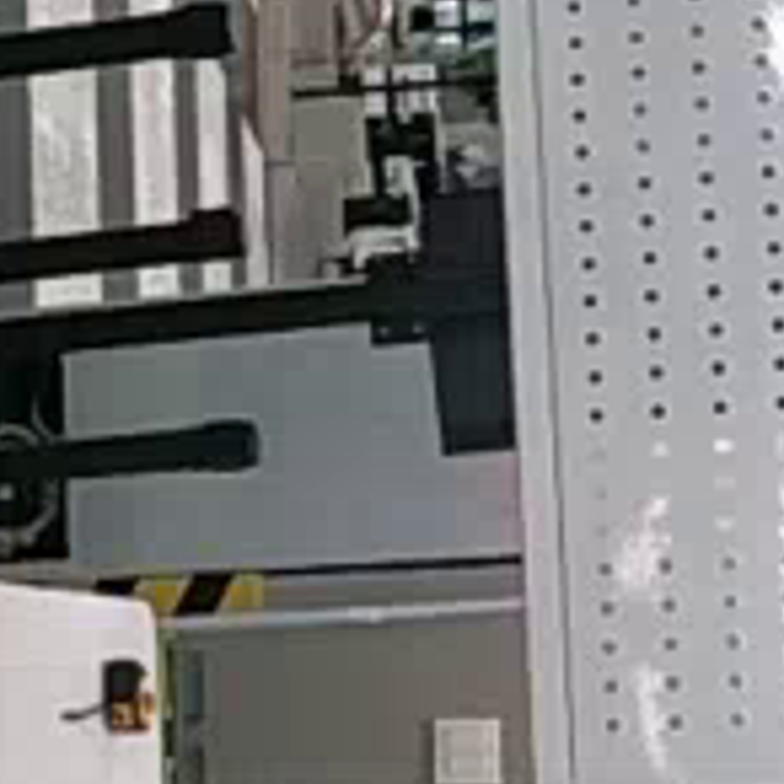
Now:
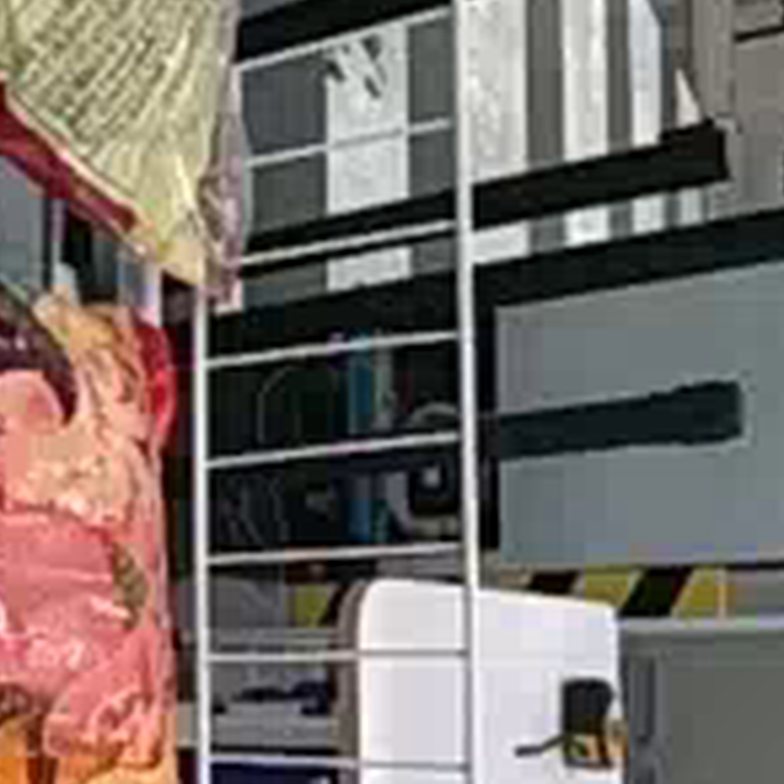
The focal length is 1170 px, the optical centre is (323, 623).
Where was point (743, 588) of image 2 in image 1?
[274, 589]
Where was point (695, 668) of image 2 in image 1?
[234, 655]
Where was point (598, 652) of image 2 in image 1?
[136, 639]
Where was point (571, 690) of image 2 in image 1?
[112, 669]
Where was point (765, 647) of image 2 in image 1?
[291, 638]
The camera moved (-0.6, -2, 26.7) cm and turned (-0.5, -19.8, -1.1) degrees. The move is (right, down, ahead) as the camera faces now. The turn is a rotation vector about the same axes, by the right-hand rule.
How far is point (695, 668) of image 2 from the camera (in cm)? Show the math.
Same point in image 1: (234, 655)
Lens distortion: small
Without the rotation = (234, 655) rotated by (0.5, 19.8, 1.1) degrees = (646, 648)
Shift in x = 646 - 695 = -49 px
Pixels from centre = 646 - 323 = 323 px
Depth = (focal length * move right - pixels from centre * move ahead) / shift = (1170 * (-0.6) - 323 * 26.7) / (-49) = (-702 - 8624.1) / (-49) = -9326.1 / (-49) = 190.3 cm
